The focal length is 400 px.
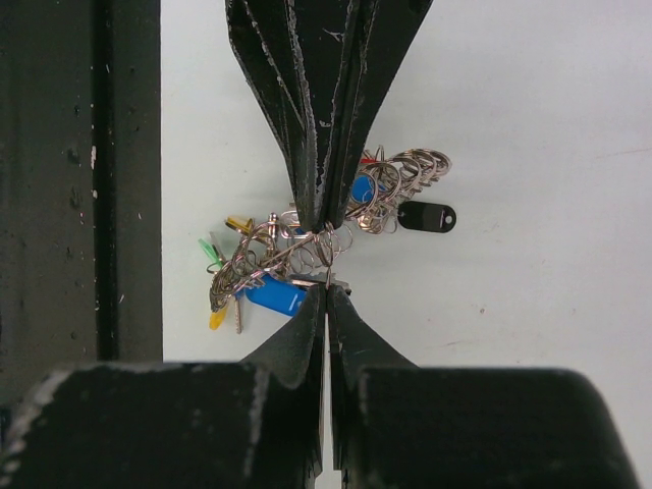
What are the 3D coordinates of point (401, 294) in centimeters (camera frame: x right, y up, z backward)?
(5.7, -3.8, -31.8)

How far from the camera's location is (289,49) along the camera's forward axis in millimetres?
108

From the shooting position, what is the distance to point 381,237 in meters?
0.309

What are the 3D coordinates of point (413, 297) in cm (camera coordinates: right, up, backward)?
(6.6, -4.1, -32.0)

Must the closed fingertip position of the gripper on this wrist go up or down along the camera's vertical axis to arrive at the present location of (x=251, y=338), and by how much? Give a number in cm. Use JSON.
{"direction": "down", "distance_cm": 5.2}

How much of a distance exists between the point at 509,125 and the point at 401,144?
94 mm

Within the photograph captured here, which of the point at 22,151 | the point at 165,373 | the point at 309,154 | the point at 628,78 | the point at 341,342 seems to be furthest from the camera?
the point at 628,78

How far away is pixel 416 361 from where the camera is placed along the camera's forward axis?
0.326m

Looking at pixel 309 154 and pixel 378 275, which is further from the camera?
pixel 378 275

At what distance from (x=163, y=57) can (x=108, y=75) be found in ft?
0.132

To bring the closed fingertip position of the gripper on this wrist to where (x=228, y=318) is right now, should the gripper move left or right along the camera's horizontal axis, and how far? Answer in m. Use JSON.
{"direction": "left", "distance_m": 0.074}

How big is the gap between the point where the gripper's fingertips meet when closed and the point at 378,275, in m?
0.167

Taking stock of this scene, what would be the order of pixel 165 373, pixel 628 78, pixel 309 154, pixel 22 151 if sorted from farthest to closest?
1. pixel 628 78
2. pixel 22 151
3. pixel 309 154
4. pixel 165 373

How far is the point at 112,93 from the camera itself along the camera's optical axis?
0.896ft

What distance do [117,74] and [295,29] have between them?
0.228 m

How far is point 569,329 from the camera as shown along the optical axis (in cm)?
34.9

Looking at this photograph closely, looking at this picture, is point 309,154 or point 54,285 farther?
point 54,285

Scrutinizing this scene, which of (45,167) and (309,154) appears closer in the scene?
(309,154)

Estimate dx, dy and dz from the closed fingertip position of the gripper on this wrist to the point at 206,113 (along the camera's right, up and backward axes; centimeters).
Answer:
(-8.6, 11.1, -12.9)

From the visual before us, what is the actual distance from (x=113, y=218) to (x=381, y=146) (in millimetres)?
200

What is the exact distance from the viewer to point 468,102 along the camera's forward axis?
312mm

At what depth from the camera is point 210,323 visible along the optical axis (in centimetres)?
28.8

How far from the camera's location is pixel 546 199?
0.332 meters

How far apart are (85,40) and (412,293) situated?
0.292 m

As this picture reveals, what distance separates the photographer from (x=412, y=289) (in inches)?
12.56

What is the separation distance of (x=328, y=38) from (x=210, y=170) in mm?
196

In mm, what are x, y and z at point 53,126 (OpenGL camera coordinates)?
(-182, 79, -259)
